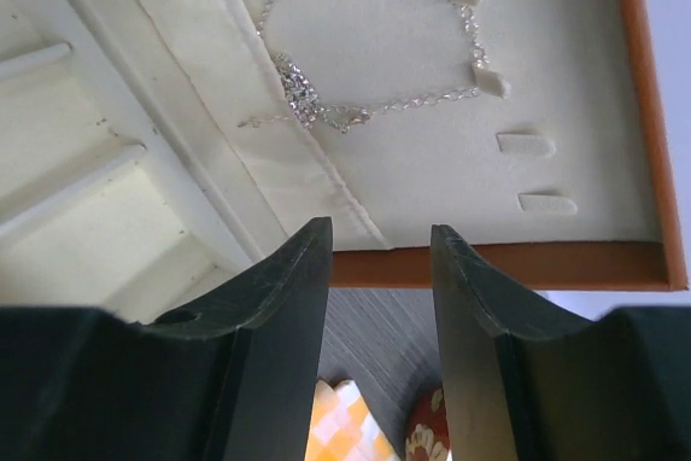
- L/R of the yellow checked cloth near (344, 436) w.r.t. gripper: Left
- the yellow checked cloth near (344, 436) range from camera: 0.334 m
